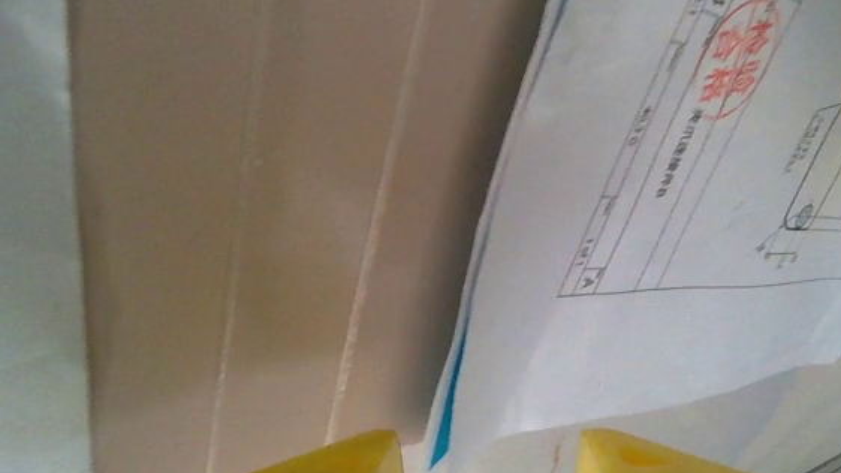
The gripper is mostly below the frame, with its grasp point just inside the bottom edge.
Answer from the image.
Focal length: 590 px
The side of the gripper that the drawing sheet @ (705, 255) is on is the right.
Along the tool axis, the drawing sheet @ (705, 255) sits beyond the tool tip by 7 centimetres.
